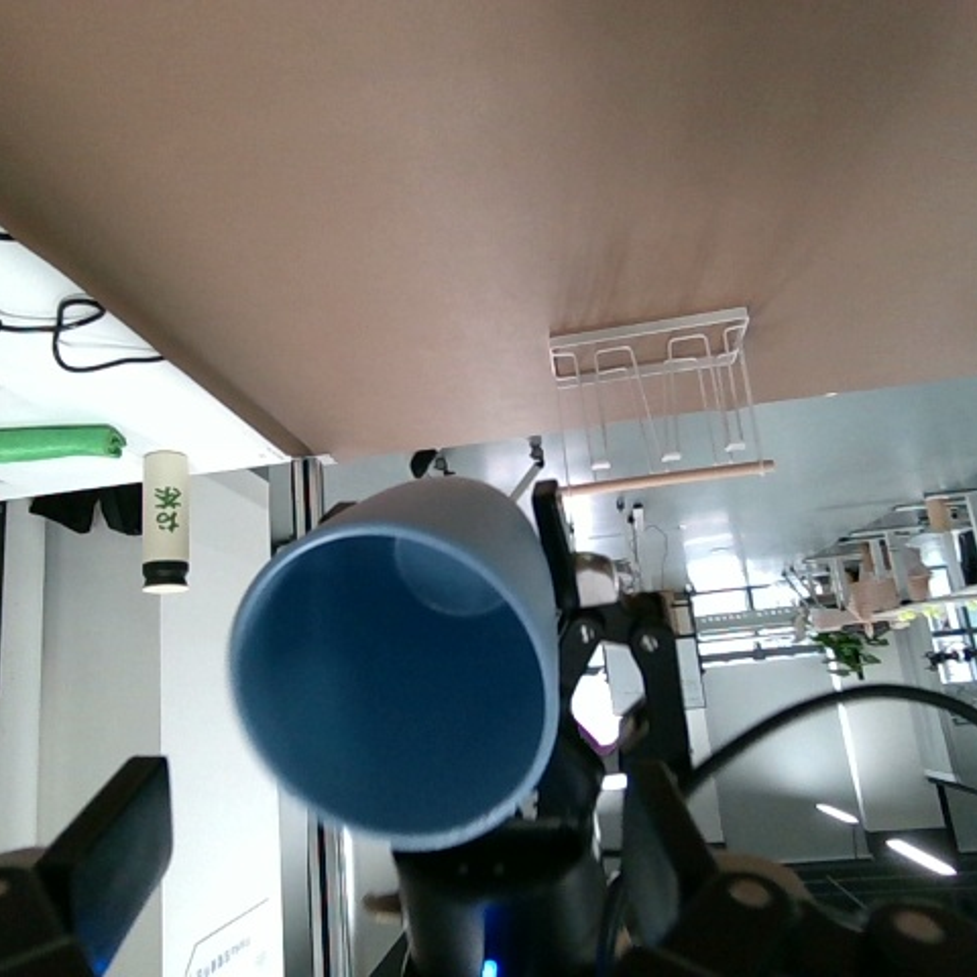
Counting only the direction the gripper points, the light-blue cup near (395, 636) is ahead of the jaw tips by 5.4cm.
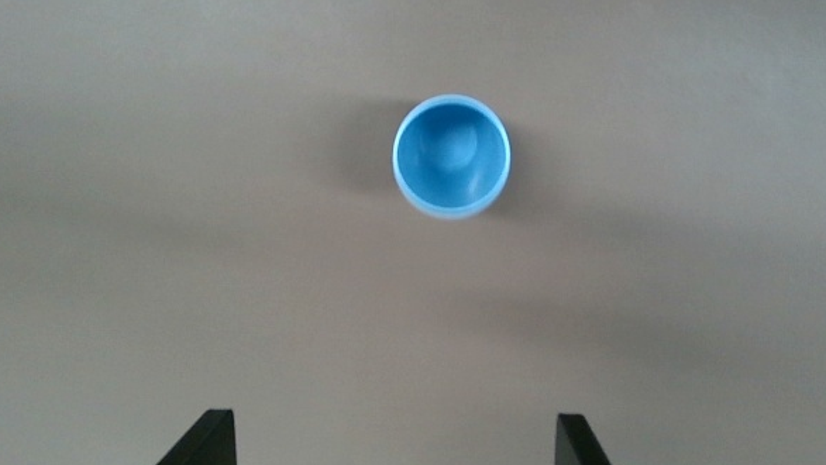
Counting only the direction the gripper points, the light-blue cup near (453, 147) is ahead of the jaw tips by 31.0cm.
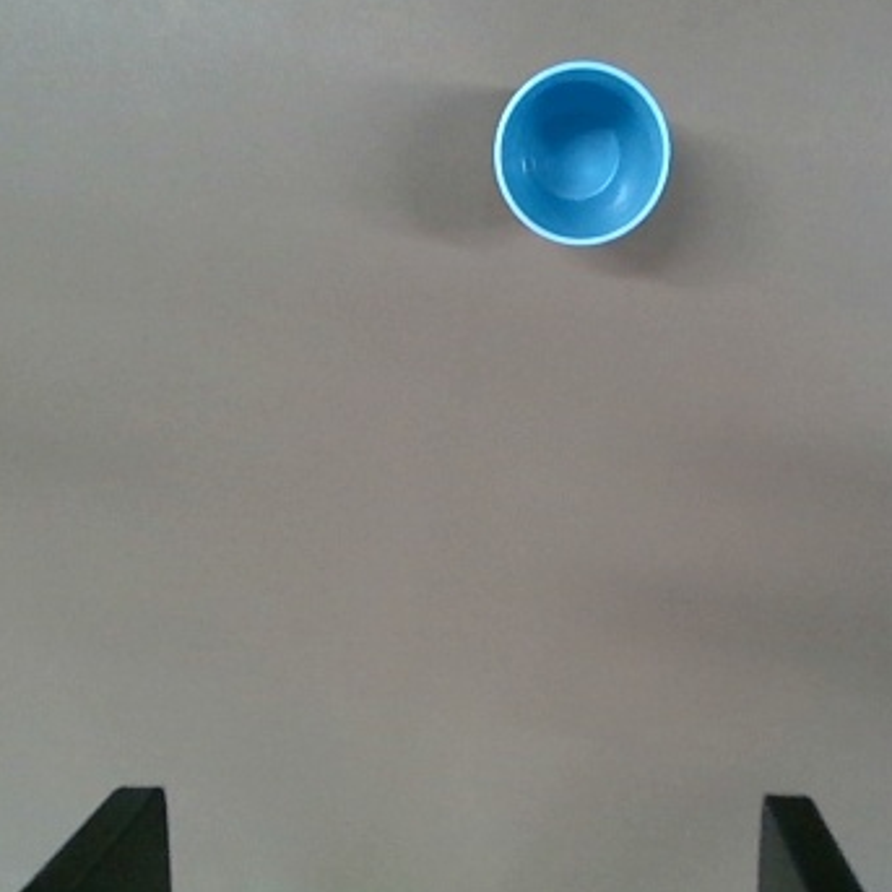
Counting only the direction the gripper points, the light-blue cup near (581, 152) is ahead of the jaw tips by 40.5cm.
